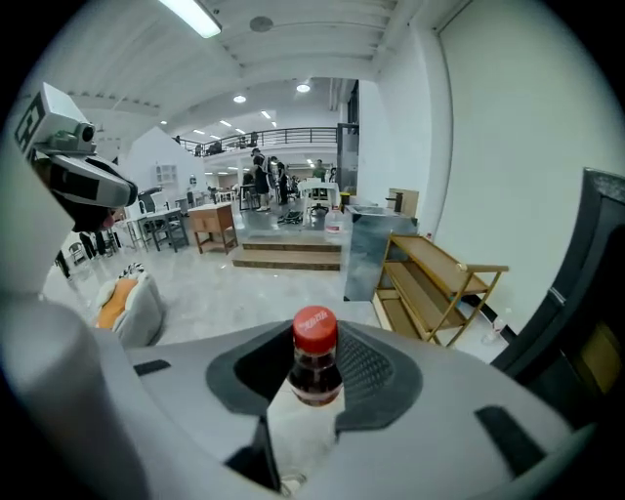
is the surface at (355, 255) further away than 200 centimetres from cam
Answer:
nope
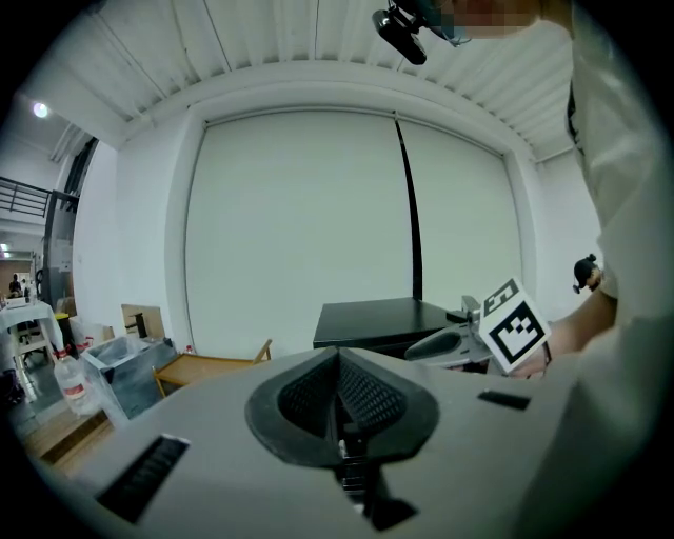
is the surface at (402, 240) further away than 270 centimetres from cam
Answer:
nope
